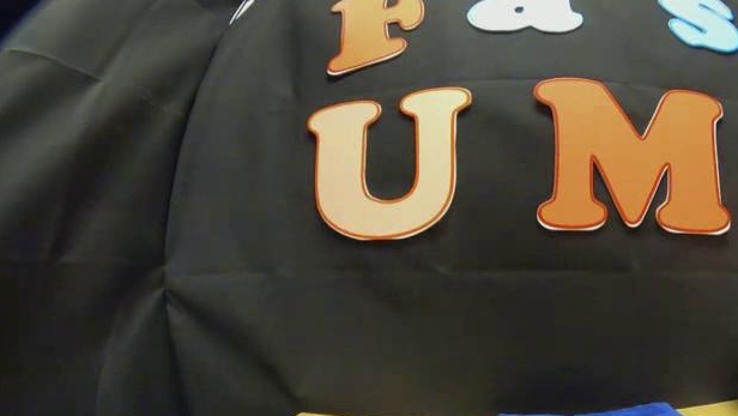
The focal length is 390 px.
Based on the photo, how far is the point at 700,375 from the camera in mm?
396

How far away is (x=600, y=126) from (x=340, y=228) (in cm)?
44.9

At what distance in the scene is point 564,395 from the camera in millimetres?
465

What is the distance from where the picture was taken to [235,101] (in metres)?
0.74

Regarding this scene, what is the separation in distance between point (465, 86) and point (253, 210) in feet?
1.40

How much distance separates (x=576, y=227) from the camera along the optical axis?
19.76 inches

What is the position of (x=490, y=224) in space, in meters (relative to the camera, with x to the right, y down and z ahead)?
(0.178, 0.026, 0.546)

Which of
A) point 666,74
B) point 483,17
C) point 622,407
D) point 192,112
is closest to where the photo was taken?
point 622,407

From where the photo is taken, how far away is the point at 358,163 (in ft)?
2.06

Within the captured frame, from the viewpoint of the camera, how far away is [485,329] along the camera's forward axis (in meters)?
0.52

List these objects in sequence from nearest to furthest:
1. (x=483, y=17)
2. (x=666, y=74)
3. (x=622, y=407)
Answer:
(x=622, y=407) → (x=666, y=74) → (x=483, y=17)

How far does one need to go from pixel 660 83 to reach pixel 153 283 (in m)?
1.01

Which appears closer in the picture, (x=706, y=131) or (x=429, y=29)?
(x=706, y=131)

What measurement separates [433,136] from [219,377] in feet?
2.03

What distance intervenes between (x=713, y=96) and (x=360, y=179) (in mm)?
651

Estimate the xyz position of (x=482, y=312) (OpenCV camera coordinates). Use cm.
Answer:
(16.6, 17.4, 52.8)

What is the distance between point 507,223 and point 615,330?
0.25 m

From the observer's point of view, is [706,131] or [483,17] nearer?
[706,131]

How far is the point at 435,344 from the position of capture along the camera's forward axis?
21.29 inches

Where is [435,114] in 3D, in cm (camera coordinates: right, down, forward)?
(9.8, -17.5, 60.5)

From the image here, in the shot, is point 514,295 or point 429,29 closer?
point 514,295

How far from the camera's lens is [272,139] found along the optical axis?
2.271 feet

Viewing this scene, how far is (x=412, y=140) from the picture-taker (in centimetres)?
61.0
